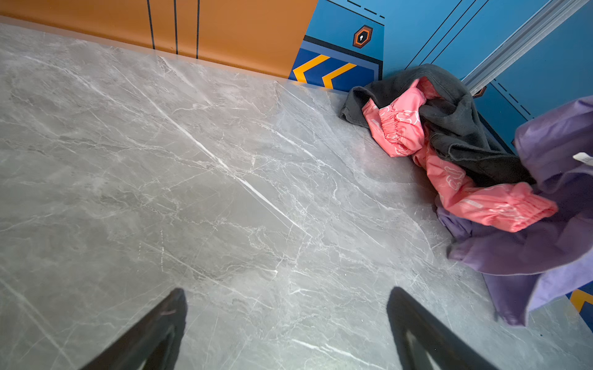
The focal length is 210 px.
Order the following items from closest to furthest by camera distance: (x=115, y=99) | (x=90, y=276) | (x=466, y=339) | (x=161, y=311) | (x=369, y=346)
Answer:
(x=161, y=311)
(x=90, y=276)
(x=369, y=346)
(x=115, y=99)
(x=466, y=339)

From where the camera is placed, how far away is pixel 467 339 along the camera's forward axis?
30.9 centimetres

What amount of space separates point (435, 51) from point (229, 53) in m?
0.53

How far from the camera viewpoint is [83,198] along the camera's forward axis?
0.701 ft

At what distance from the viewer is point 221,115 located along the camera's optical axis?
1.115 ft

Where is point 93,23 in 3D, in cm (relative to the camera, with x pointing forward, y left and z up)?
(33.4, 31.7, 23.8)

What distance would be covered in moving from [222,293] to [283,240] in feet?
0.30

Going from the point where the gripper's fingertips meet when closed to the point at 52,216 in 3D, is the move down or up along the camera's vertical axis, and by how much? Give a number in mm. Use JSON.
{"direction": "up", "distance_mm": 20}

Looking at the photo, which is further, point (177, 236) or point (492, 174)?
point (492, 174)

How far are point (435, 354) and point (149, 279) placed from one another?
0.23 meters

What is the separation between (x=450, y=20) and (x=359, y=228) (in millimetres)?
526

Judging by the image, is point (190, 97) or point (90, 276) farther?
point (190, 97)

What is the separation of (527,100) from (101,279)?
3.110 feet

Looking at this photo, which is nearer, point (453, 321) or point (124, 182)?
point (124, 182)

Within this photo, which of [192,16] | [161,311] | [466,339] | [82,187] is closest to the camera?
[161,311]

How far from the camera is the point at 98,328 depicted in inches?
6.83

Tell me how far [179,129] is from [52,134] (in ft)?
0.42

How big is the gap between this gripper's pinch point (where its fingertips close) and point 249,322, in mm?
155

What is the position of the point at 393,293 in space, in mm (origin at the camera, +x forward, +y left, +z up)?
(94, -47, -47)

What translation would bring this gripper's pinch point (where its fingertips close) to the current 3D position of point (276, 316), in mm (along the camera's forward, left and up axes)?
(134, 14, -88)

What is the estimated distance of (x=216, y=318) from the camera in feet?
0.68

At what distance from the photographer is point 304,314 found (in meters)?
0.24

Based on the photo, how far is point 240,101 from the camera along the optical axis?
14.72 inches

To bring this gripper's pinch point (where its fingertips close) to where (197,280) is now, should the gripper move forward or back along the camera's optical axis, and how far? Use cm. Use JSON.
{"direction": "forward", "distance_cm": 12.2}

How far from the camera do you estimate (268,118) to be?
14.95 inches

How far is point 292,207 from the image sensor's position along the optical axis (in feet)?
1.00

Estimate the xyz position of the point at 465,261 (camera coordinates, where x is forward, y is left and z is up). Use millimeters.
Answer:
(375, -318, -135)
